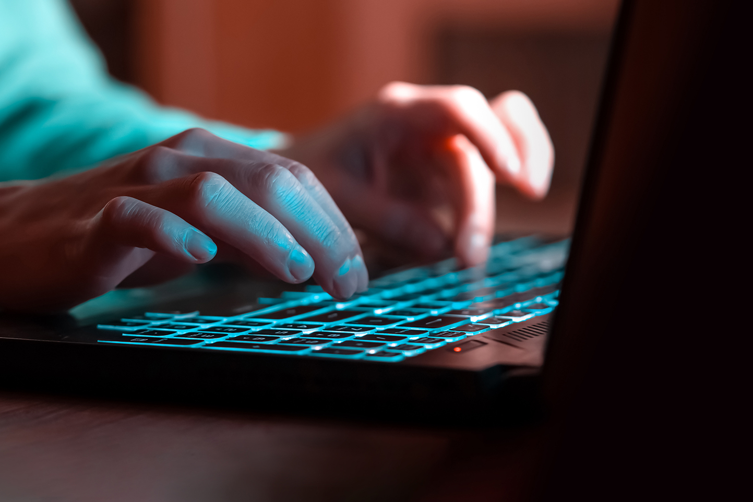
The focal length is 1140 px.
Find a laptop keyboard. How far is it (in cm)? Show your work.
Position in the image: (373, 310)
Endpoints: (104, 342), (558, 283)
Apparent span = sqrt((558 - 104)^2 + (342 - 283)^2) = 458 px
Real span: about 24.0 cm
Depth = focal length * real span / apparent span = 1140 * 24.0 / 458 = 59.7 cm
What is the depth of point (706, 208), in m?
0.379
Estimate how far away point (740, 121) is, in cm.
38.5
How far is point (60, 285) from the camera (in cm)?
60.6
